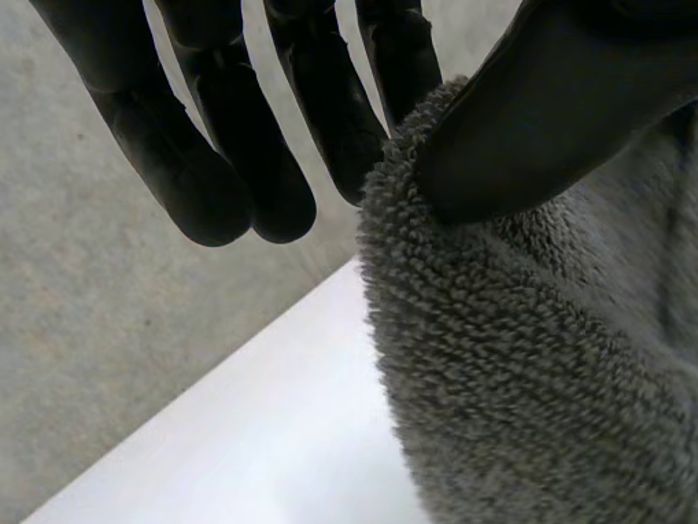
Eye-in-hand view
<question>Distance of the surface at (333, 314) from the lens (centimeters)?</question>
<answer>63.7cm</answer>
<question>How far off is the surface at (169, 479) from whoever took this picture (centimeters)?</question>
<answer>53.1cm</answer>
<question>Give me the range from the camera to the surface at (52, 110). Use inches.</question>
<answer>23.2in</answer>
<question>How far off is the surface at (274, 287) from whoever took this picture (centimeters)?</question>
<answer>72.4cm</answer>
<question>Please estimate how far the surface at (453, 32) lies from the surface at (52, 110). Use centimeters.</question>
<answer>54.1cm</answer>
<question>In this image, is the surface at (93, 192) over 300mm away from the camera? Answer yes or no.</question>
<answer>Yes</answer>
